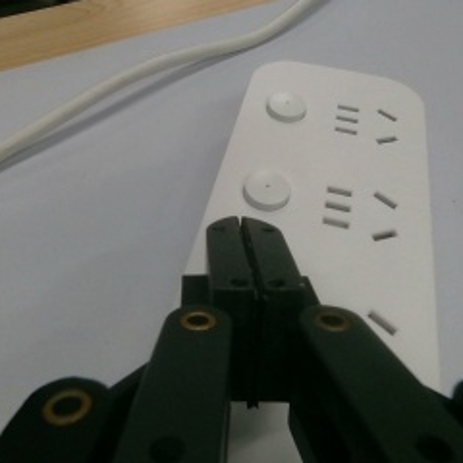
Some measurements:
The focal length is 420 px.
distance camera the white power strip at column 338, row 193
13 centimetres, roughly.
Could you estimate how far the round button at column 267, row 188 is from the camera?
Its depth is about 13 centimetres.
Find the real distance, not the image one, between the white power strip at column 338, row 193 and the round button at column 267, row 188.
They're about 2 centimetres apart.
